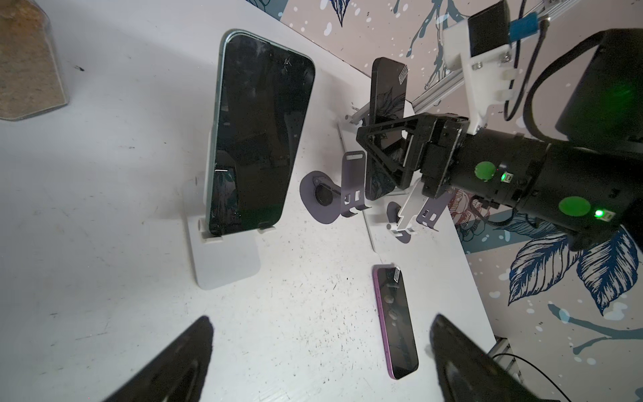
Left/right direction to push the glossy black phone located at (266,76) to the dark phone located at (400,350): right.
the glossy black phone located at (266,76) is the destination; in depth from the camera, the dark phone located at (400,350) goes closer
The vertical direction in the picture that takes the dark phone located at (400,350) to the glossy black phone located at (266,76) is up.
